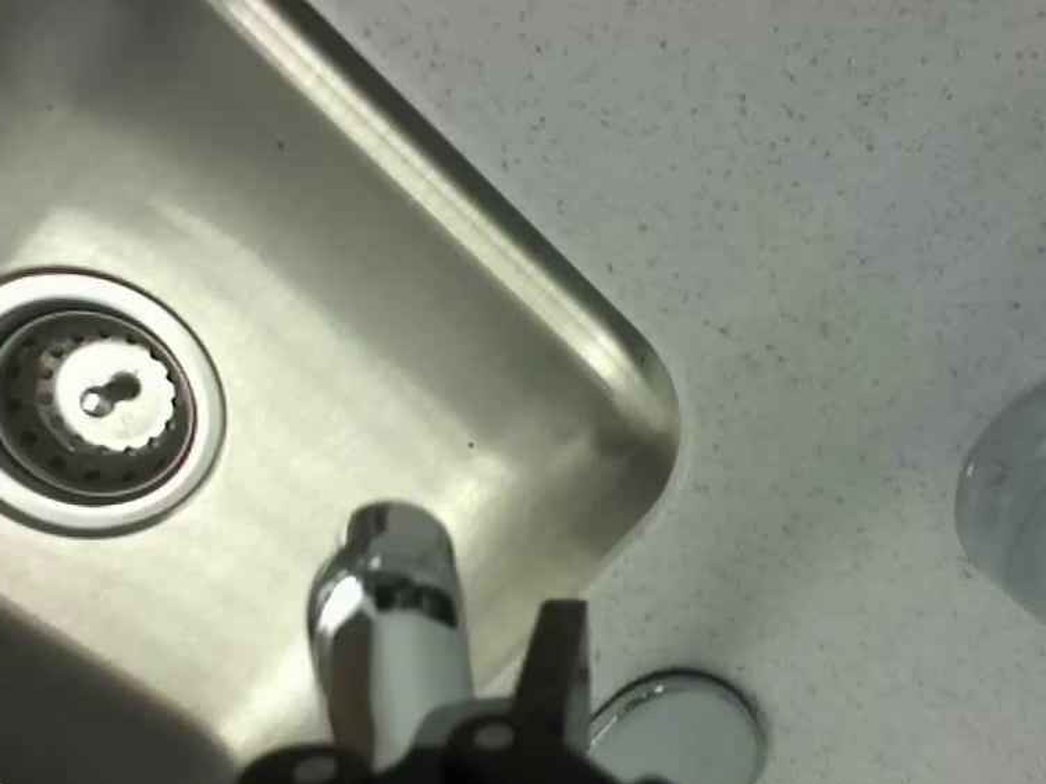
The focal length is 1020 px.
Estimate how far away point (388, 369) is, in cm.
44.6
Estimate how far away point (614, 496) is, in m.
0.402
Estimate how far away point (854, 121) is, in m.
0.293
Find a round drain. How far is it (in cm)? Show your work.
Position in the image: (73, 380)
Edges: (19, 516), (133, 289)
Apparent size = √((133 - 19)² + (516 - 289)²) = 254 px
True size ≈ 11.5 cm
Distance from the camera = focal length × true size / apparent size = 1020 × 11.5 / 254 = 46.2 cm
